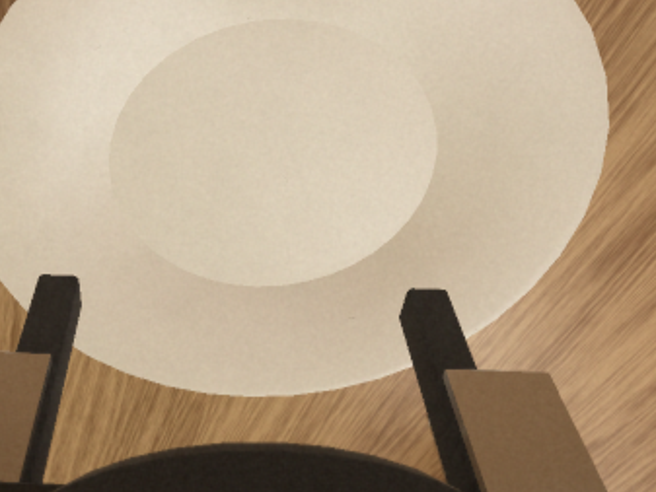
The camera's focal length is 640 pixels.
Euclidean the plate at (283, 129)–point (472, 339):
10.8 cm.
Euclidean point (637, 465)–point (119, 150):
24.6 cm.
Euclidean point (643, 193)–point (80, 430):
19.8 cm.
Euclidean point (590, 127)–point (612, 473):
19.2 cm.
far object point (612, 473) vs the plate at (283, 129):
Point (612, 473).
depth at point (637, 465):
29.6 cm.
